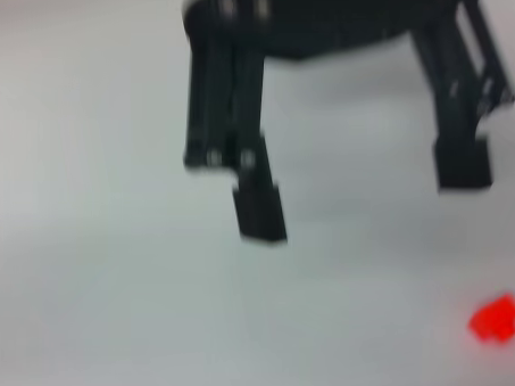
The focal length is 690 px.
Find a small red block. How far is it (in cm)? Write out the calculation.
Location: (495, 321)
Opposite edges: (485, 307), (513, 335)
Size in the image = √((513 - 485)² + (335 - 307)²) = 40 px
Actual size ≈ 1.6 cm
Distance = focal length × actual size / size in the image = 690 × 1.6 / 40 = 27.6 cm
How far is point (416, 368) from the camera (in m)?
0.276
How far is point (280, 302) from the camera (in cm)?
29.5
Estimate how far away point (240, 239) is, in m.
0.311
